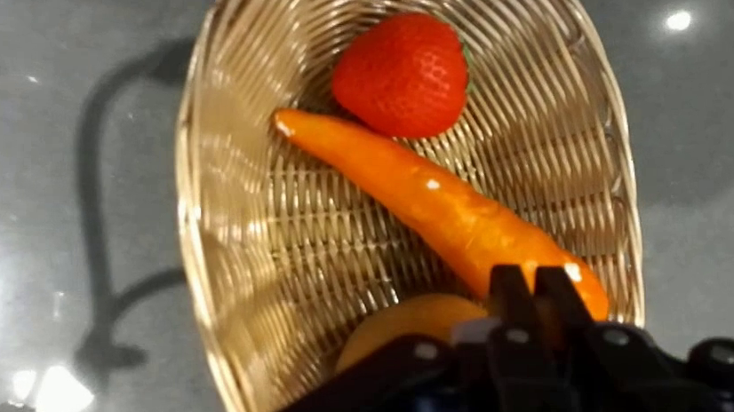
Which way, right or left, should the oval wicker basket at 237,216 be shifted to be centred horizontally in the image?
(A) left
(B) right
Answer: B
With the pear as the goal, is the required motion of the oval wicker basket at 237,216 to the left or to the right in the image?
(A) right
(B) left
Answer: A
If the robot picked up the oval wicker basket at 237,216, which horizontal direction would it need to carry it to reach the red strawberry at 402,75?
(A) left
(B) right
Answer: B
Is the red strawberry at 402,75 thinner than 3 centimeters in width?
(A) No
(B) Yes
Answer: A
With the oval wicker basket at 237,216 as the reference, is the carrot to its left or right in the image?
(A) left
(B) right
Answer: B
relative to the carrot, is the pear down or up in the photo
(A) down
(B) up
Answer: A
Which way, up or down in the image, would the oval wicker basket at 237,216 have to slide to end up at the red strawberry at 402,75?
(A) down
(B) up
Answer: B
